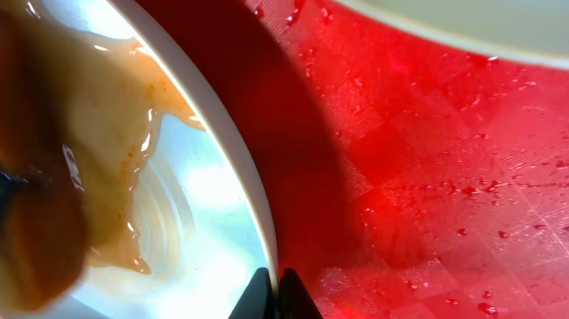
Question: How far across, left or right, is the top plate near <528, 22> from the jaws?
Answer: 4.5 cm to the right

